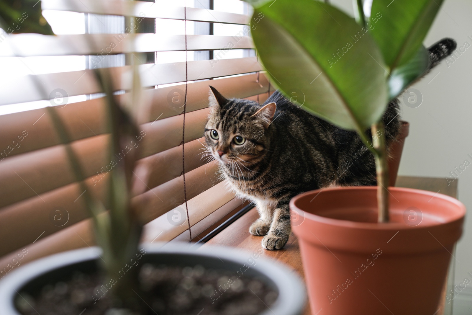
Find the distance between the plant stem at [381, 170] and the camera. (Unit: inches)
roughly 24.3in

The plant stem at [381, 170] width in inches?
roughly 0.5in

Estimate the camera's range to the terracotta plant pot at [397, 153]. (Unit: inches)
roughly 41.8in

